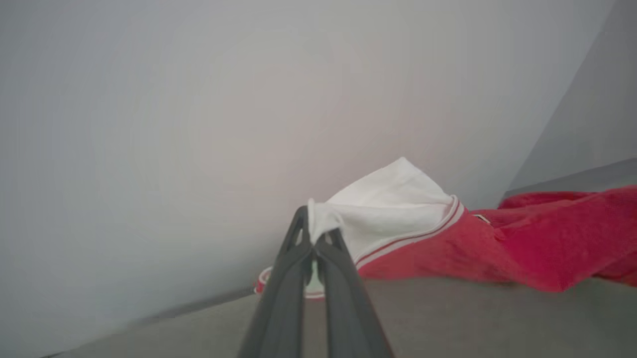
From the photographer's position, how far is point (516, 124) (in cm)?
40.6

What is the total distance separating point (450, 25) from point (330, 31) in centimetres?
14.1

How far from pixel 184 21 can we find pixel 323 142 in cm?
18.8

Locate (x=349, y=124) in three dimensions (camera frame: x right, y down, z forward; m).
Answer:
(0.039, -0.084, 0.312)

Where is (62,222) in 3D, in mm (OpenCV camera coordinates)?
(-308, 40, 276)

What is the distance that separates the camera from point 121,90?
0.713ft

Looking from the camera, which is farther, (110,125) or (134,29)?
(110,125)

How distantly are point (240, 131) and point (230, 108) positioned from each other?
0.029 meters

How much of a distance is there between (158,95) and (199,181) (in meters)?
0.111

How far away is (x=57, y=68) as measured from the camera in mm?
192

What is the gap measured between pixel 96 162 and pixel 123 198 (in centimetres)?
5.5

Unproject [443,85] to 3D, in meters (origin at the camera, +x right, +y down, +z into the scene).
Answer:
(0.162, -0.136, 0.311)

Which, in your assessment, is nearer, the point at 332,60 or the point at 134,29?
the point at 134,29

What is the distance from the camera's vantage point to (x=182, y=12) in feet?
0.640

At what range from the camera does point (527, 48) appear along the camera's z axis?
1.009ft

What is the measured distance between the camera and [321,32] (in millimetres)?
233

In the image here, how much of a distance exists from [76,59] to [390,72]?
30.5 cm

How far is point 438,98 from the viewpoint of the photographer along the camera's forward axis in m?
0.325

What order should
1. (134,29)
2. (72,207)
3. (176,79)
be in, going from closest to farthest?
(134,29) → (176,79) → (72,207)

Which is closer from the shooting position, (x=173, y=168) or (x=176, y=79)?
(x=176, y=79)

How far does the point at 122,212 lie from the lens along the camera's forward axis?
0.299 metres

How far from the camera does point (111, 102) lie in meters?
0.221

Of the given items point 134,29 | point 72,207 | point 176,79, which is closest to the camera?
point 134,29
